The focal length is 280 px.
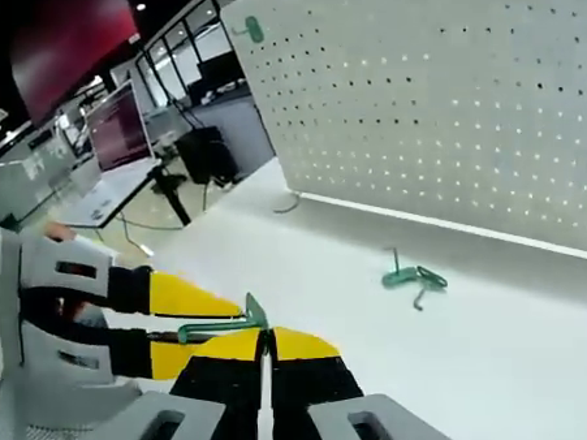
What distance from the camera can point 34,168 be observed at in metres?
3.34

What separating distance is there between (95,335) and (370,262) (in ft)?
1.04

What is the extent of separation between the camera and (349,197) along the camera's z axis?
446 mm

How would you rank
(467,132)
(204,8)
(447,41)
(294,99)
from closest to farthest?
(447,41)
(467,132)
(294,99)
(204,8)

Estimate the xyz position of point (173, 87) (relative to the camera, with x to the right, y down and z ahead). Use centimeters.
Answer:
(-230.1, -257.2, 454.7)

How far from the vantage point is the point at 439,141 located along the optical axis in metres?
0.28

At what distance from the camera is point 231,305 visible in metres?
0.13

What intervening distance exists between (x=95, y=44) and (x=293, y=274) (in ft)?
2.13

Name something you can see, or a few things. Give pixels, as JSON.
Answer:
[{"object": "broad white tabletop", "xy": [522, 322]}]

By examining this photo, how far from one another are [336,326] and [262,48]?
389 millimetres

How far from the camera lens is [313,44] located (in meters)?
0.30

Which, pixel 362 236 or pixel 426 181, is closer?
pixel 426 181

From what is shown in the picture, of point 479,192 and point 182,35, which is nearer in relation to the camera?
point 479,192

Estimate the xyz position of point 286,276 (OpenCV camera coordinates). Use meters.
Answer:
(-0.008, 0.079, 0.377)

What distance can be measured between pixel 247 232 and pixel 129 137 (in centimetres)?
47.8

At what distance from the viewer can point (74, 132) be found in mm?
3656

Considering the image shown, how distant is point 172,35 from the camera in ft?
12.87

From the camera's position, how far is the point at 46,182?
3.60m
